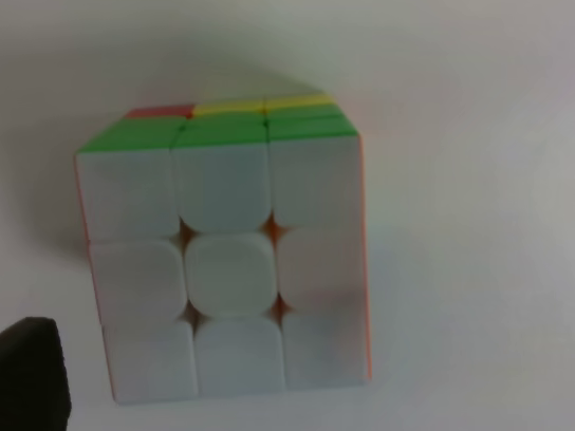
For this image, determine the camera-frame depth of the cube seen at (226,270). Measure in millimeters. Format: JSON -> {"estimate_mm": 131}
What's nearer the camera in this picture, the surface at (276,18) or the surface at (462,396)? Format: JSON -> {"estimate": "surface at (276,18)"}
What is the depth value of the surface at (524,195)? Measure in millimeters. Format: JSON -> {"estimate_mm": 186}
